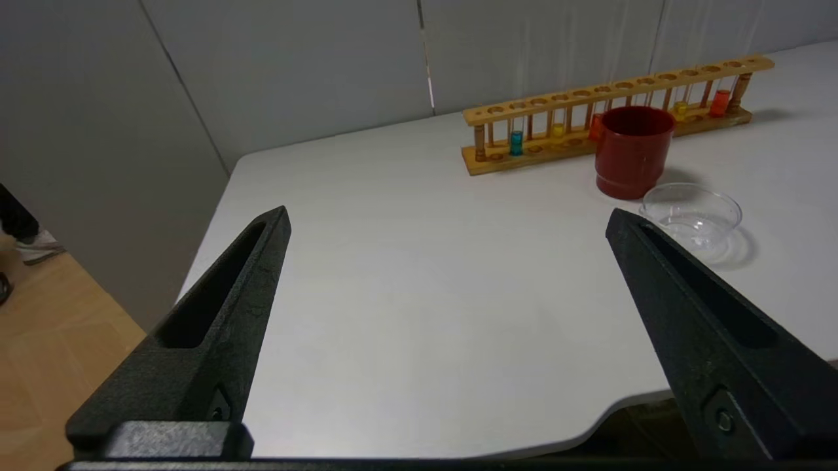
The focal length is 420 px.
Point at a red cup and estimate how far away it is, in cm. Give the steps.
Location: (636, 171)
Opposite edges: (619, 198), (642, 106)
Size in the image = sqrt((642 - 619)**2 + (198 - 106)**2) = 95 px
Real size ~ 11.4 cm
Distance from the camera = focal length * real size / size in the image = 420 * 11.4 / 95 = 50.4 cm
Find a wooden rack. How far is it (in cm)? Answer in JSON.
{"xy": [487, 157], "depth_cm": 60.5}
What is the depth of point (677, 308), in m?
0.089
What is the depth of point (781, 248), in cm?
41.8
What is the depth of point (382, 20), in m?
0.669
